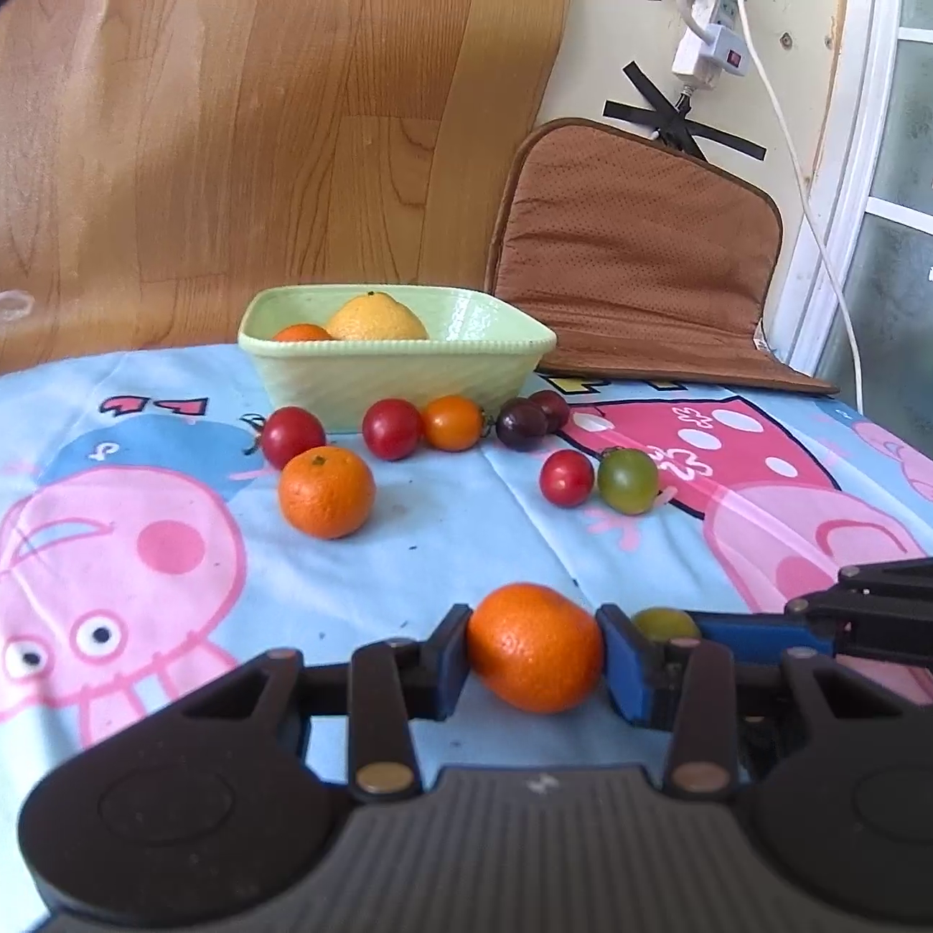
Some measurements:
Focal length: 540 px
quick one: does the lemon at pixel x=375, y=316 move right or left to get to the small orange at pixel x=535, y=646?
right
Express, in the camera's frame, the shift needed to bring the lemon at pixel x=375, y=316 to the location of the pale green bowl at pixel x=483, y=348: left/right, up/down, forward/back. Report lengths in cm.
right: 5.9 cm, down: 2.4 cm, back: 1.2 cm
Against the pale green bowl at pixel x=483, y=348, is the brown cushion at pixel x=634, y=247 positioned right or left in this shot?
right
